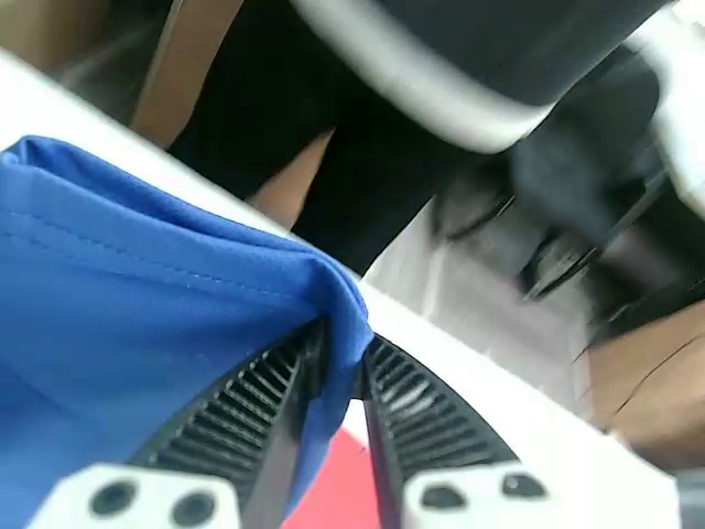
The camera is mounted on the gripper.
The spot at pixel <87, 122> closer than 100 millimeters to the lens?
No.
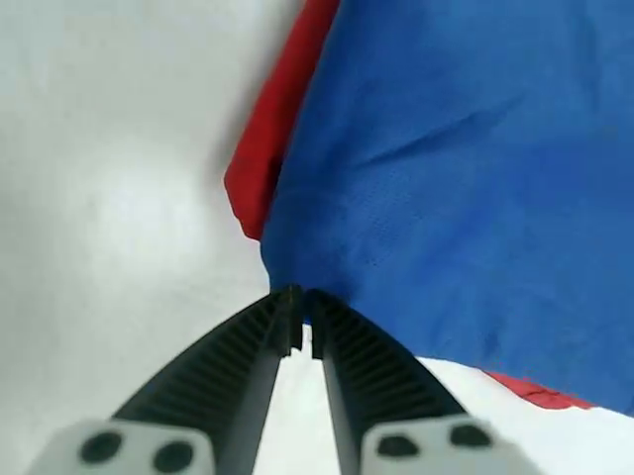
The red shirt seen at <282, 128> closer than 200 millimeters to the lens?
Yes.
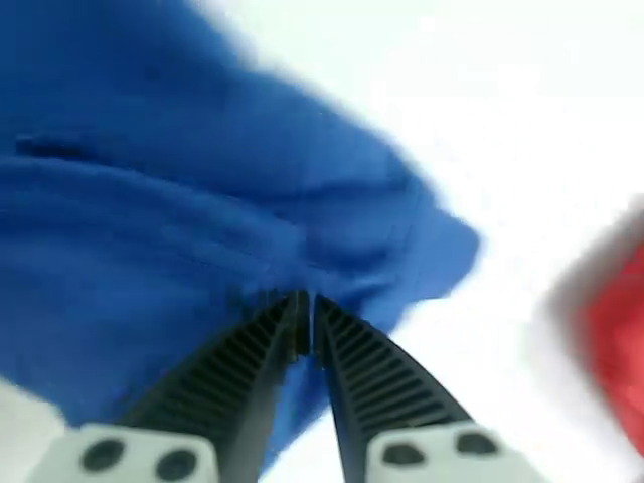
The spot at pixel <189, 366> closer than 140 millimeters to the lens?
Yes.
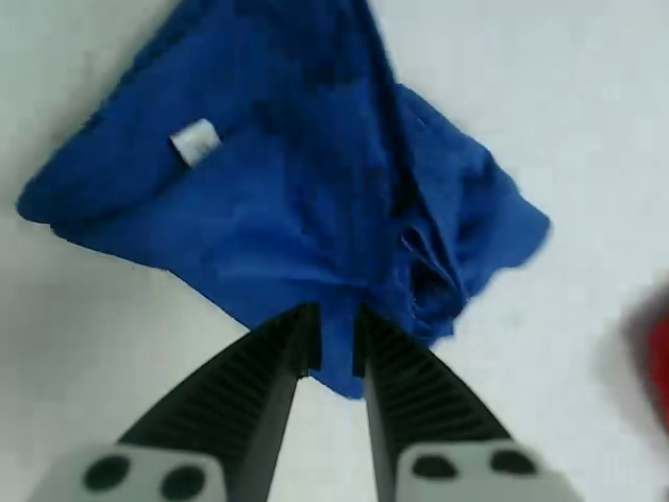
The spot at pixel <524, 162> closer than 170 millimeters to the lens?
No.
